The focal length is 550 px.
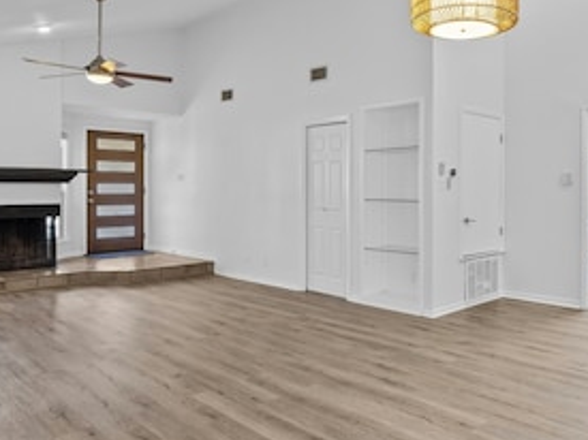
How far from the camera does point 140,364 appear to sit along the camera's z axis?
4.22 metres

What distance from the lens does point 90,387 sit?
3.77m

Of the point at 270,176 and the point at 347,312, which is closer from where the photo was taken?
the point at 347,312

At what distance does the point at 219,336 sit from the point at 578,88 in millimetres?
4233

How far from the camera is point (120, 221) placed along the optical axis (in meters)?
9.85

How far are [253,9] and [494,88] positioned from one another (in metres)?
3.41

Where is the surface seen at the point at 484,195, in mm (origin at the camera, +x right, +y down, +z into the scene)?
(2102, -268, 5762)

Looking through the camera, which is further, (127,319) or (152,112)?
(152,112)

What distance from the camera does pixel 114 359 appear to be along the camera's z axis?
434cm

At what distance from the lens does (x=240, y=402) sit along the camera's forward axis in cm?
337

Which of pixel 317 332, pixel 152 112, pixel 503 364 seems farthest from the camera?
pixel 152 112

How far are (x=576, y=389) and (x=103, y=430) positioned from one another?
267 cm

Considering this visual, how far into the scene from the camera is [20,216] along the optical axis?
7.93 m

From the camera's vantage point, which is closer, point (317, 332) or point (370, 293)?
point (317, 332)

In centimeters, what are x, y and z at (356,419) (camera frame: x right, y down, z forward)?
(36, 107, 302)

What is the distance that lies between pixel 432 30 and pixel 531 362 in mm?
2423

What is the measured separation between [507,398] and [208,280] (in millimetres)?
5212

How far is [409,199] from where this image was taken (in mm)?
5749

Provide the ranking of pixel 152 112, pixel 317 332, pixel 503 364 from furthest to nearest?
1. pixel 152 112
2. pixel 317 332
3. pixel 503 364

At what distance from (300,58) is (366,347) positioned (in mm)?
3743

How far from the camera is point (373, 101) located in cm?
576

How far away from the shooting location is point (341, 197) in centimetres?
631

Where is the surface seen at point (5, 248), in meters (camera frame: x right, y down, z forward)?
(-3.57, 0.34, 7.94)
